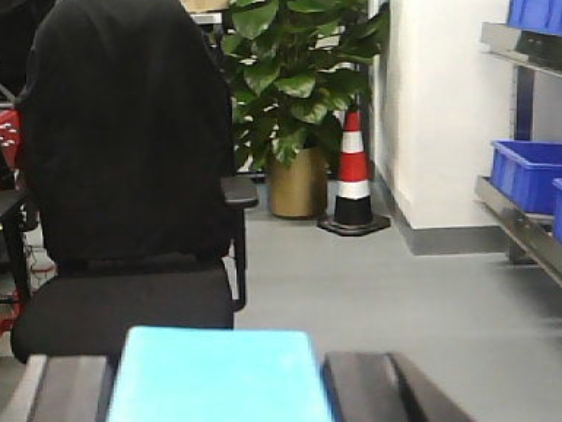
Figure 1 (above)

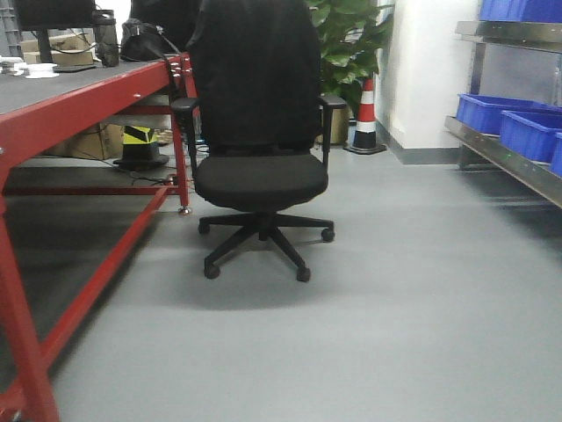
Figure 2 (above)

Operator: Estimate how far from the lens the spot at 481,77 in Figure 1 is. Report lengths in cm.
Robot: 261.2cm.
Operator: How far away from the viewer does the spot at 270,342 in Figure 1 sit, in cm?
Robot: 10.5cm.
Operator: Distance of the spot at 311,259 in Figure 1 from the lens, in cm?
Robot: 277.8cm.
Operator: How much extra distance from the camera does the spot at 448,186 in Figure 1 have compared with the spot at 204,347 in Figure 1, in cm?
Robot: 263.8cm.
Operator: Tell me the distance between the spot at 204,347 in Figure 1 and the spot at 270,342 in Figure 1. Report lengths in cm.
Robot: 1.0cm.
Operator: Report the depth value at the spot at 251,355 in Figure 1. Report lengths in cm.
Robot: 10.1cm.
